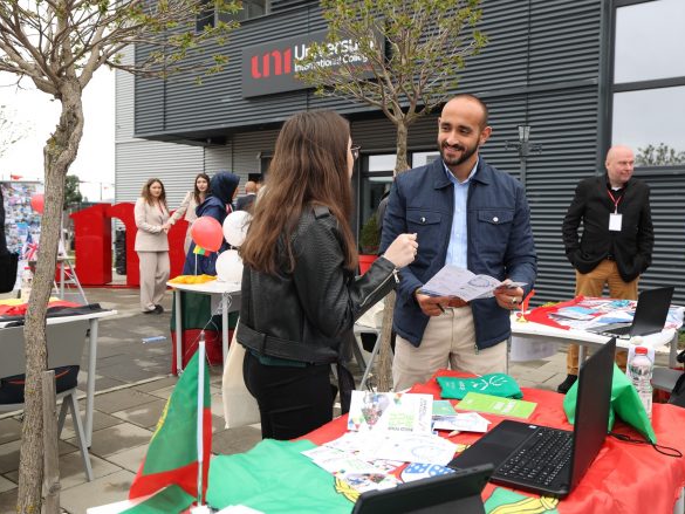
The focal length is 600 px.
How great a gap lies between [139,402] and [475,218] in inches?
135

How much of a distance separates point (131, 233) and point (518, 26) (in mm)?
8312

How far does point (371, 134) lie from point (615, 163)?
22.0 ft

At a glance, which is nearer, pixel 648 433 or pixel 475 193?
pixel 648 433

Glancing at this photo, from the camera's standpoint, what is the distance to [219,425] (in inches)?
168

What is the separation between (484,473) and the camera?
3.20ft

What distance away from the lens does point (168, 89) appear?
12.3m

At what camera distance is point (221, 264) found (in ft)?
17.4

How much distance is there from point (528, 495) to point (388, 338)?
2.70 meters

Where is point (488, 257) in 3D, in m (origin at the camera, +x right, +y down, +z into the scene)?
(0.63, 0.00, 2.54)

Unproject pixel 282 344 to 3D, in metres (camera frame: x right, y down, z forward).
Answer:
(-0.18, 0.27, 1.87)

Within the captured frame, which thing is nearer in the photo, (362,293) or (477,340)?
(362,293)

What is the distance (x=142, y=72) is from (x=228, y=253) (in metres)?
2.85

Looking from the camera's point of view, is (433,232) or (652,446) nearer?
(652,446)

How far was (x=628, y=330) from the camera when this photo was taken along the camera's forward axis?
3217 mm

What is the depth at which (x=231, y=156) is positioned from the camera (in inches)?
520

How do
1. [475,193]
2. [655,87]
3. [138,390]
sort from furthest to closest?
[655,87] → [138,390] → [475,193]

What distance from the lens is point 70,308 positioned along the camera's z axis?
380cm

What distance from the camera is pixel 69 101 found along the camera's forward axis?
2170 mm

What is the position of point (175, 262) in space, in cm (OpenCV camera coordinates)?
(-320, 11, 1171)

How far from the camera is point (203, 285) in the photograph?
17.4 ft

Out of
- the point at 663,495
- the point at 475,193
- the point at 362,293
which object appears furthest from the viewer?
the point at 475,193

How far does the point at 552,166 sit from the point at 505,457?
6795 millimetres
